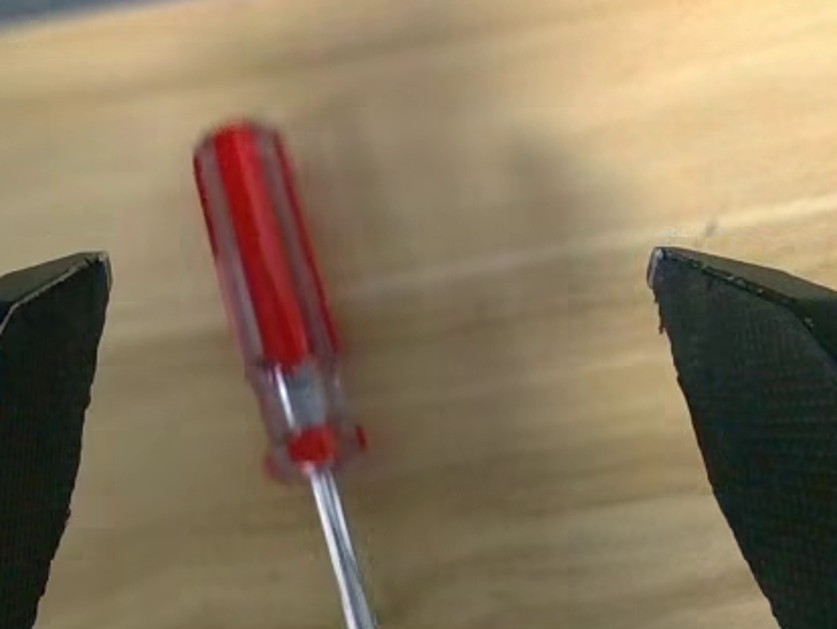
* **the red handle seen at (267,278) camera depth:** 17.4 centimetres
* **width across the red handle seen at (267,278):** 2.2 centimetres
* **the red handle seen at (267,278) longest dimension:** 8.0 centimetres
